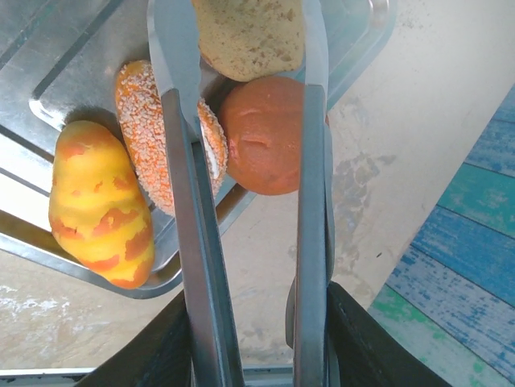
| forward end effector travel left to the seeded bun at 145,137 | 10.6 cm. |
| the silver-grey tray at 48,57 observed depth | 18.6 cm. |
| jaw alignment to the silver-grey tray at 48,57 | Left 12.8 cm, then up 5.8 cm. |
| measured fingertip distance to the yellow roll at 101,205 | 14.5 cm. |
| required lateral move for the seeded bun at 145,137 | Left. |
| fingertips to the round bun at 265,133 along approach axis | 13.9 cm. |
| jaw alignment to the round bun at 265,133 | Right 0.2 cm, then up 0.8 cm. |
